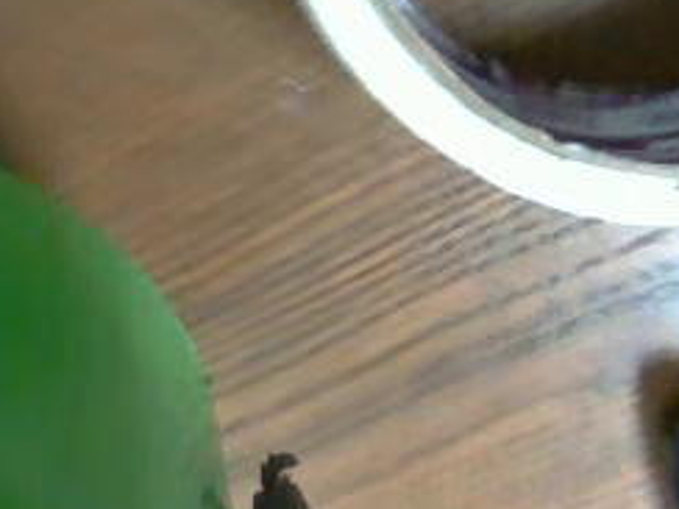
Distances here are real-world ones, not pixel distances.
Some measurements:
Euclidean distance pixel column 527, row 240 to pixel column 660, row 115:
25 millimeters
viewer distance to the pale tape roll seen at column 446, row 112:
94 millimeters
pixel column 115, row 65-to-pixel column 363, row 365 depth gap:
25 millimeters
